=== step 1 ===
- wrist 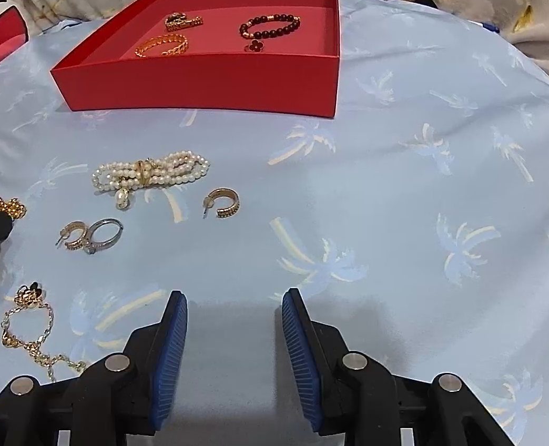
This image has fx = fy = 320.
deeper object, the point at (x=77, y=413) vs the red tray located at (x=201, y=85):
the red tray located at (x=201, y=85)
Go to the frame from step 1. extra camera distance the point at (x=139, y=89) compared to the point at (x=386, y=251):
7.1 centimeters
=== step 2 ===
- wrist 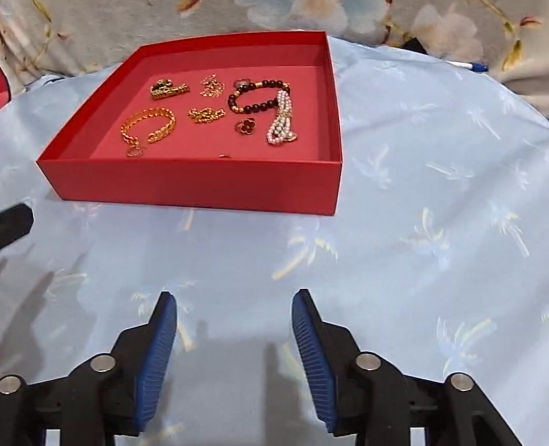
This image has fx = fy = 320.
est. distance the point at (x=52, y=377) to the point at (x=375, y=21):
55.5 centimeters
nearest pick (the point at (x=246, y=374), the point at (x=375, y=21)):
the point at (x=246, y=374)
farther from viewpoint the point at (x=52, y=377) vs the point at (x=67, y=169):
the point at (x=67, y=169)
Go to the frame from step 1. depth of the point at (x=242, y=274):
14.4 centimeters
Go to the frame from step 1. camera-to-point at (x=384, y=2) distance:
36.9 centimeters
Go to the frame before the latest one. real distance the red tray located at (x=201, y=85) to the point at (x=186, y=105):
2.4 centimeters
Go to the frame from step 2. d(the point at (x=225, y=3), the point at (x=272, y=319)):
45.7 centimeters
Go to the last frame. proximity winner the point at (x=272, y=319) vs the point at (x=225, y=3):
the point at (x=272, y=319)
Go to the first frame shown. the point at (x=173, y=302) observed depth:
10.7 centimeters
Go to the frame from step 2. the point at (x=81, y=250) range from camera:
20.9 centimeters
